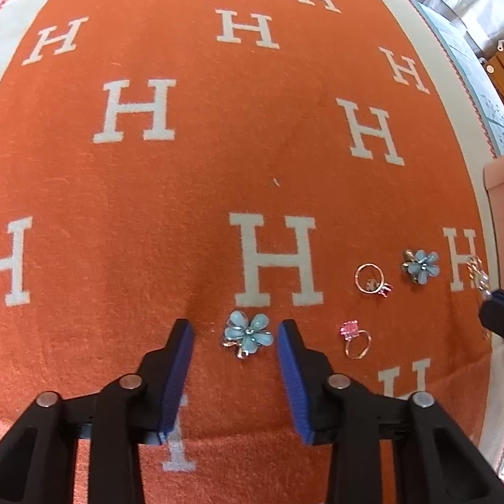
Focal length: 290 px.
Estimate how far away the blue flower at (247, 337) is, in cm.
14.5
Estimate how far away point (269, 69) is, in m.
0.173
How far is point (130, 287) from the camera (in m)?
0.133
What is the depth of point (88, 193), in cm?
13.6
